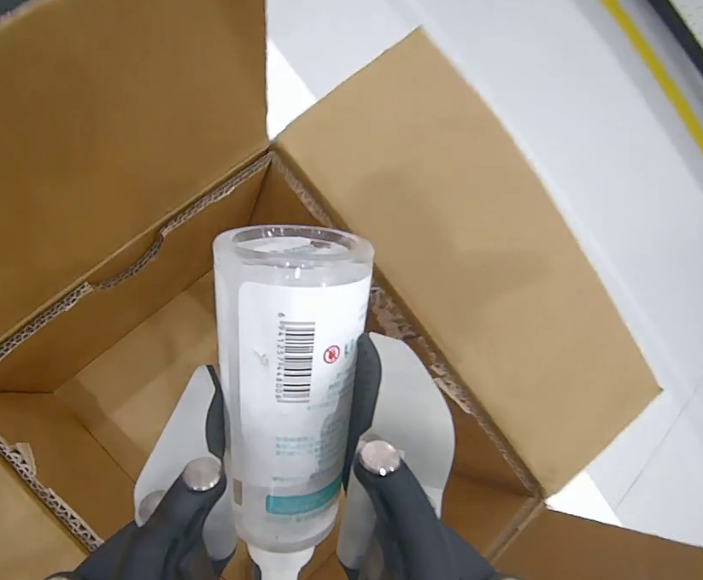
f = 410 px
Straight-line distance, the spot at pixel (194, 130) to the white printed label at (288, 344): 6 inches.
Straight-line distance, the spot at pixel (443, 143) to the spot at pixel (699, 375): 72 inches.
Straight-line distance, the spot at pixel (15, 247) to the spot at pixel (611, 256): 68 inches.
